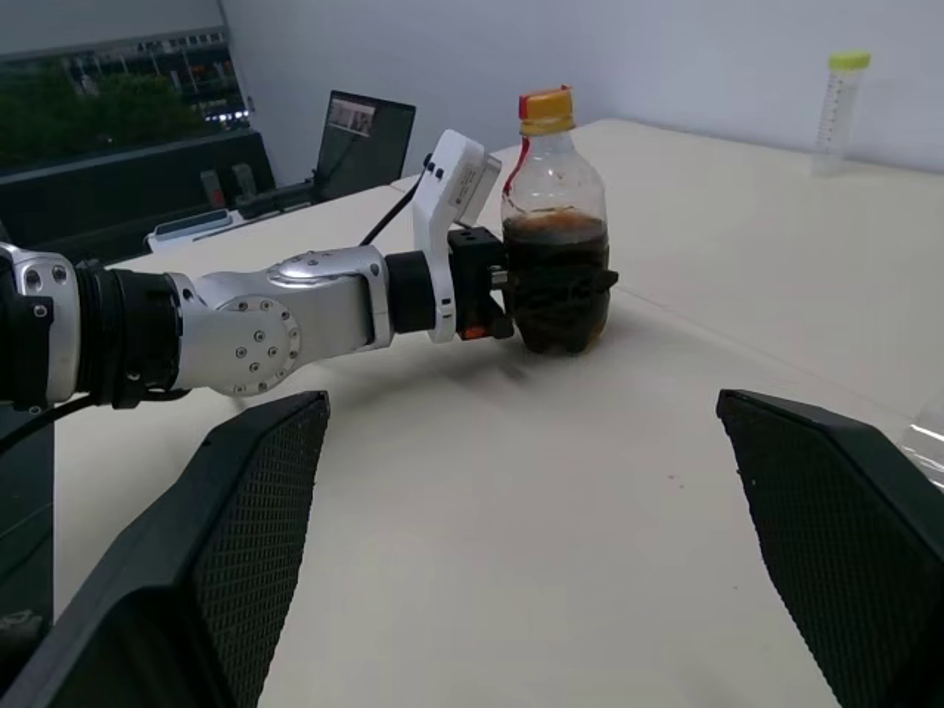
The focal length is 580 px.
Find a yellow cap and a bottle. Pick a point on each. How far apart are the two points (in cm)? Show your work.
Yellow cap: pixel (546, 111), depth ≈ 31.5 cm
Bottle: pixel (552, 198), depth ≈ 32.9 cm
Difference across the image ≈ 4.4 cm
Depth difference = 32.9 - 31.5 = 1.4 cm
Total distance = √(difference across the image² + depth difference²) = √(4.4² + 1.4²) = 4.6 cm
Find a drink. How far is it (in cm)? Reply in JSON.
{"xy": [558, 316], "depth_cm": 35.3}
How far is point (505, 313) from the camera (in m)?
0.35
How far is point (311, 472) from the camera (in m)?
0.09
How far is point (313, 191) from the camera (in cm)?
111.3
